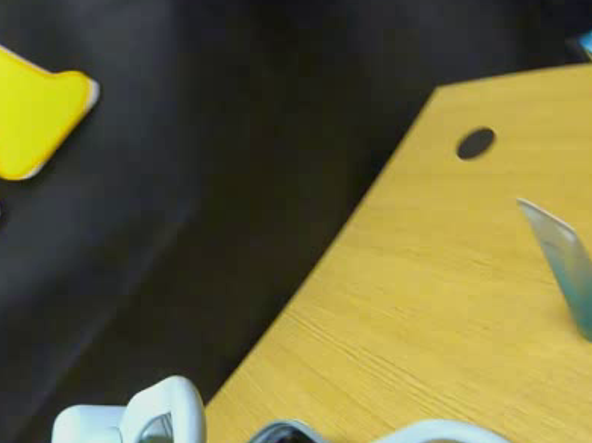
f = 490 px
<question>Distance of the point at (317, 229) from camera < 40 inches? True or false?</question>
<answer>True.</answer>
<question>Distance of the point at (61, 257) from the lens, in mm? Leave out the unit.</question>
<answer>431</answer>
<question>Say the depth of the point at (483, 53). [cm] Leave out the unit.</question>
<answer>66.0</answer>
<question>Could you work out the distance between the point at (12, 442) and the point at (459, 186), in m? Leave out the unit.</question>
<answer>0.590</answer>
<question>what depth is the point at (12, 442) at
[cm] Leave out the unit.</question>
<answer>41.0</answer>
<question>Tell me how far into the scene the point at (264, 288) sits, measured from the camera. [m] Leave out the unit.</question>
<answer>0.538</answer>
